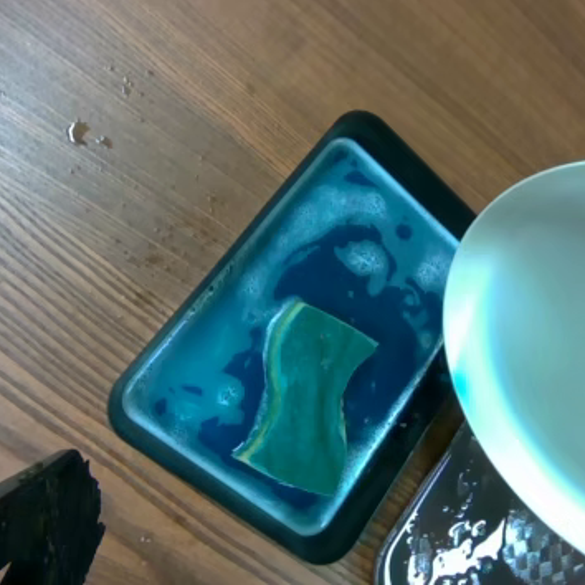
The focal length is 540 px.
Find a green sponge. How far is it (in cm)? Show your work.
Location: (308, 400)
Edge pixels: (283, 482), (328, 315)
Apparent size = sqrt((328 - 283)^2 + (482 - 315)^2) = 173 px
Physical size ≈ 12.1 cm
Depth = focal length * physical size / apparent size = 540 * 12.1 / 173 = 37.8 cm
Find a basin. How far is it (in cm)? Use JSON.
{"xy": [187, 362], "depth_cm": 35.3}
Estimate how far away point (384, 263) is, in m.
0.413
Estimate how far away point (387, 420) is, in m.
0.405
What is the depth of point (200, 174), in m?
0.368
